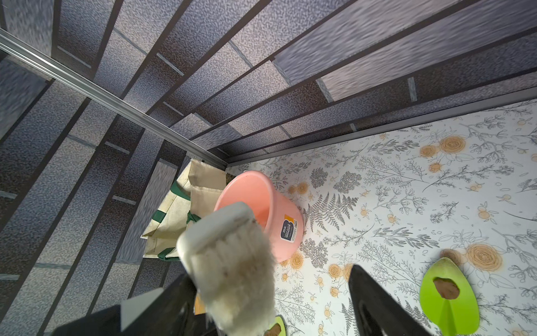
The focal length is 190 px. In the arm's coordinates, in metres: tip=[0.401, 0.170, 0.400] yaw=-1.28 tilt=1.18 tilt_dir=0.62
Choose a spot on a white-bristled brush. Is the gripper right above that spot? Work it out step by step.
White-bristled brush: pixel (226, 257)
Where the gripper would land: (272, 276)
Offset right in the image ≈ -0.004 m
Offset up in the image ≈ 0.005 m
Image right, in the arm's axes = (cos(yaw), sin(yaw)) = (cos(-1.28), sin(-1.28)) = (0.287, -0.958)
Image up, in the arm's axes = (-sin(yaw), cos(yaw)) = (0.958, 0.287)
Move = offset right * image right + offset up * image up = -0.004 * (0.287, -0.958) + 0.005 * (0.958, 0.287) = (0.004, 0.005) m
Goal = tip + move = (0.401, 0.170) + (0.004, 0.005) = (0.405, 0.175) m
Distance to move = sqrt(0.004^2 + 0.005^2) = 0.006 m
Lined up (within 0.02 m)? 0.006 < 0.02, so yes
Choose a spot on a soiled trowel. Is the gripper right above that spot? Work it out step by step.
Soiled trowel: pixel (448, 301)
Where the gripper would land: (272, 276)
Offset right in the image ≈ 0.066 m
Offset up in the image ≈ -0.003 m
Image right, in the arm's axes = (cos(yaw), sin(yaw)) = (cos(-1.28), sin(-1.28)) = (0.287, -0.958)
Image up, in the arm's axes = (-sin(yaw), cos(yaw)) = (0.958, 0.287)
Move = offset right * image right + offset up * image up = 0.066 * (0.287, -0.958) + (-0.003) * (0.958, 0.287) = (0.016, -0.064) m
Goal = tip + move = (0.401, 0.170) + (0.016, -0.064) = (0.417, 0.106) m
Distance to move = sqrt(0.016^2 + (-0.064)^2) = 0.066 m
Lined up (within 0.02 m)? 0.066 >= 0.02, so no
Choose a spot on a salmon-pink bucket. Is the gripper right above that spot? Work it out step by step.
Salmon-pink bucket: pixel (278, 216)
Where the gripper would land: (272, 276)
Offset right in the image ≈ -0.170 m, after correcting for the viewing angle (in raw pixels, the point is right of the landing spot)
Offset up in the image ≈ 0.145 m
Image right, in the arm's axes = (cos(yaw), sin(yaw)) = (cos(-1.28), sin(-1.28)) = (0.287, -0.958)
Image up, in the arm's axes = (-sin(yaw), cos(yaw)) = (0.958, 0.287)
Move = offset right * image right + offset up * image up = -0.170 * (0.287, -0.958) + 0.145 * (0.958, 0.287) = (0.090, 0.204) m
Goal = tip + move = (0.401, 0.170) + (0.090, 0.204) = (0.491, 0.374) m
Distance to move = sqrt(0.090^2 + 0.204^2) = 0.223 m
Lined up (within 0.02 m)? 0.223 >= 0.02, so no
